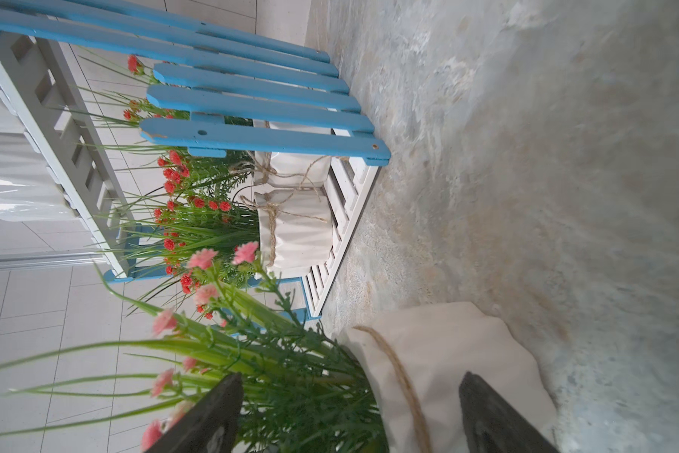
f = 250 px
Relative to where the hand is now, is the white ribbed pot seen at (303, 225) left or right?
Left for the white ribbed pot seen at (303, 225).
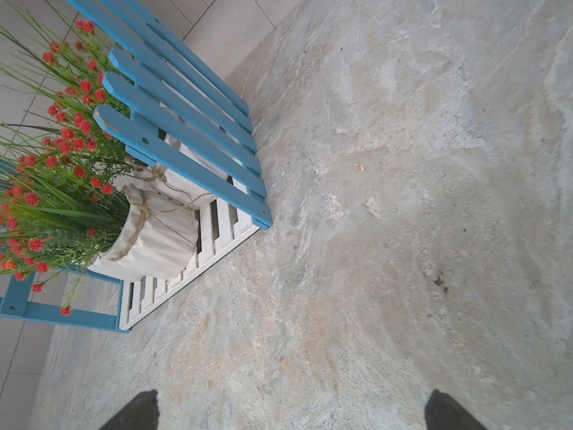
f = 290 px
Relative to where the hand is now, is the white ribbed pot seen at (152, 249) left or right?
Left for the white ribbed pot seen at (152, 249).
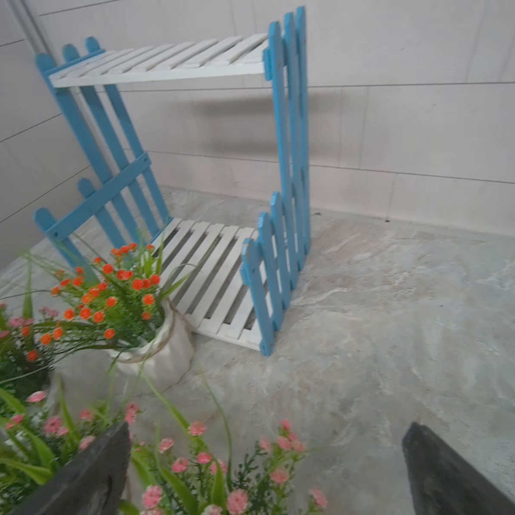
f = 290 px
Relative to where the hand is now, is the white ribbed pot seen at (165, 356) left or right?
Left for the white ribbed pot seen at (165, 356).
